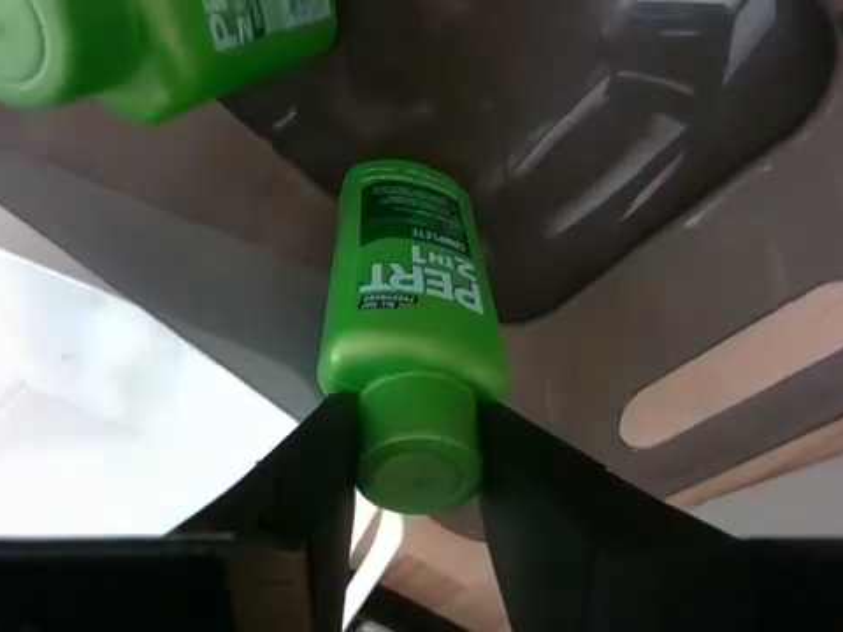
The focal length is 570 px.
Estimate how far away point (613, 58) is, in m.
0.15
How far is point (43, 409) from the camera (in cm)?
24.0
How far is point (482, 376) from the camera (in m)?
0.10
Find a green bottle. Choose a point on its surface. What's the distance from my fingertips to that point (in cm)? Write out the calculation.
Where the fingertips would meet: pixel (414, 420), depth: about 11.0 cm
Green bottle: pixel (413, 350), depth: about 10.2 cm
Ahead = object depth - fingertip depth = 10.2 - 11.0 = -0.8 cm
Right of the fingertips: about -0.1 cm
Down from the fingertips: about -1.4 cm
Distance = sqrt(ahead^2 + right^2 + down^2) = sqrt((-0.8)^2 + (-0.1)^2 + (-1.4)^2) = 1.6 cm
